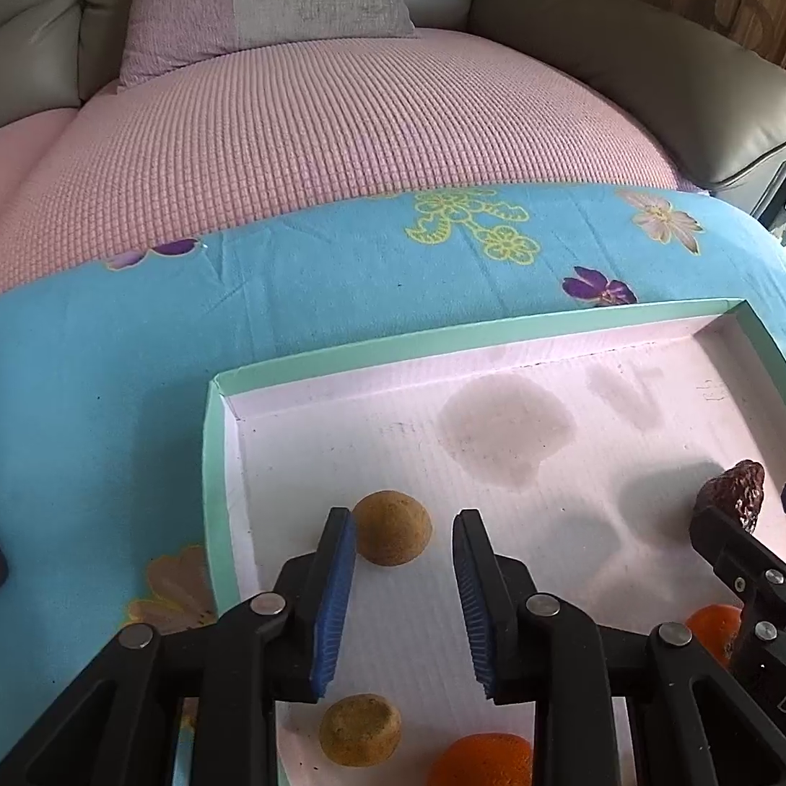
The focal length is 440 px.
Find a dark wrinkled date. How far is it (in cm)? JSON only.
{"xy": [738, 489], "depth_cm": 14.2}
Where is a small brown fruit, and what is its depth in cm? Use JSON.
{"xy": [393, 525], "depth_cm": 13.5}
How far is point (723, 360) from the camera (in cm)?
21.4
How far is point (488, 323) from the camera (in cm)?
17.0
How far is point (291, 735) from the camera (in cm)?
11.4
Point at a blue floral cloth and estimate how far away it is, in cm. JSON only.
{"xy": [53, 408], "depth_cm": 16.6}
